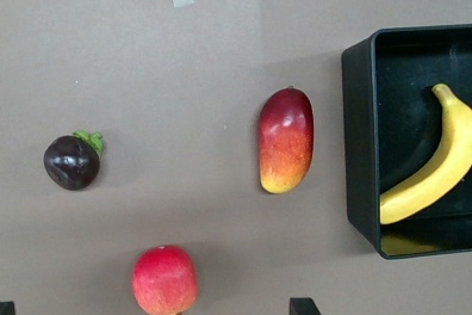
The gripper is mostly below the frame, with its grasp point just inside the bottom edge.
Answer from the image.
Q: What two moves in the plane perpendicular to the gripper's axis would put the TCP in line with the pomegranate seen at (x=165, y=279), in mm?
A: 12 mm left and 124 mm down
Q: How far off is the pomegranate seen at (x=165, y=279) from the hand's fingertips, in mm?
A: roughly 352 mm
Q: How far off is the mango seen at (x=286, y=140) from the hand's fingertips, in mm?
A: roughly 375 mm
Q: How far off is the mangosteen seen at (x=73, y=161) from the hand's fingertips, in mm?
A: roughly 352 mm
